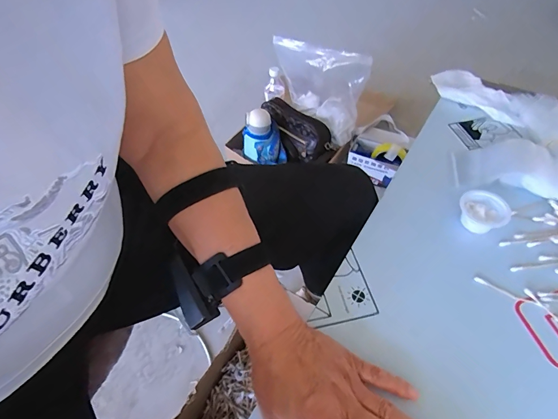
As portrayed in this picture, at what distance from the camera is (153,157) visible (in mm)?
302

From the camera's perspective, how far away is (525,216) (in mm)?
428

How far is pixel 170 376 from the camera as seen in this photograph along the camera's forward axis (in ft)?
2.521

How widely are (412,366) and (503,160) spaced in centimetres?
30.6

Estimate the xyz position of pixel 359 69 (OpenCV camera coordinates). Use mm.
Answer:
(206, -357, 906)

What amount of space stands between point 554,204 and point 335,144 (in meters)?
0.685

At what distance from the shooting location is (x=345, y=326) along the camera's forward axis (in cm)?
36.4

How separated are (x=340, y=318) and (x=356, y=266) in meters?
0.064

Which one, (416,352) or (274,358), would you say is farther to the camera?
(416,352)

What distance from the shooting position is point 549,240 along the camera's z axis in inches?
16.03

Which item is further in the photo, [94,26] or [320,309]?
[320,309]

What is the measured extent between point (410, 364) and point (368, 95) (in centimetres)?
113.0

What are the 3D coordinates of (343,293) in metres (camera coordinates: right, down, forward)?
(0.071, 0.091, 0.386)

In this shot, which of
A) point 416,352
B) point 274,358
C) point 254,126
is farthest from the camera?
point 254,126

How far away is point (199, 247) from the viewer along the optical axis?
31.5 centimetres

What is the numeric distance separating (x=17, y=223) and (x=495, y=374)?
0.391 m

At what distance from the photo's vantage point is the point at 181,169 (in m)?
0.303

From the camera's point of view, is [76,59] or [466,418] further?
[466,418]

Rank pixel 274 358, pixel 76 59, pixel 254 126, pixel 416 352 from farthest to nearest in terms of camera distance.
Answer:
pixel 254 126 → pixel 416 352 → pixel 274 358 → pixel 76 59

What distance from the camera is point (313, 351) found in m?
0.316

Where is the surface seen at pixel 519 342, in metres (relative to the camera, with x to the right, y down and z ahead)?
(0.233, 0.129, 0.344)

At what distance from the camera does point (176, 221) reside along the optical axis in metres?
0.320
